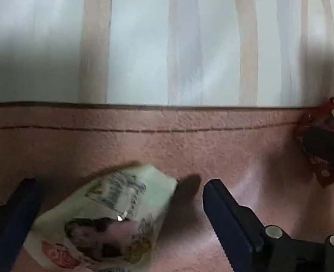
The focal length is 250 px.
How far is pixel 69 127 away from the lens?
92 millimetres

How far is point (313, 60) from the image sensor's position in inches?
5.14

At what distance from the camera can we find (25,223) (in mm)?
76

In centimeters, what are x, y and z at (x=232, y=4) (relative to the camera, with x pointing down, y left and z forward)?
(-6.3, -3.5, 10.6)

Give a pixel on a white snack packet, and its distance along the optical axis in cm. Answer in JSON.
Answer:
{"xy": [106, 226], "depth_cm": 8.7}

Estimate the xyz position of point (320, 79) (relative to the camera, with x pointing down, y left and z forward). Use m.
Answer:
(-0.033, -0.103, 0.135)

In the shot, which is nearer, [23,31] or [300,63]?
[23,31]

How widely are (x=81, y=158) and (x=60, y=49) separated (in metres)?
0.04

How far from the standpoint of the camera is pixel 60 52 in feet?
0.28

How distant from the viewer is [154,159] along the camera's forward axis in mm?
108

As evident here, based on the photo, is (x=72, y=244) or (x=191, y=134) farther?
(x=191, y=134)

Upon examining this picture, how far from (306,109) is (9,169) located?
0.17 m

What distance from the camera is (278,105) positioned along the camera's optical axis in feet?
0.42

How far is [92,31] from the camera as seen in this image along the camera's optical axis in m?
0.09

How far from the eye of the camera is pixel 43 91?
0.09 metres

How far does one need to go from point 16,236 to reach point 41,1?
91 mm

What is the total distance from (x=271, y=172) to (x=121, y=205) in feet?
0.30

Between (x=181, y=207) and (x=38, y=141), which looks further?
(x=181, y=207)

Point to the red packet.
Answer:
(328, 175)
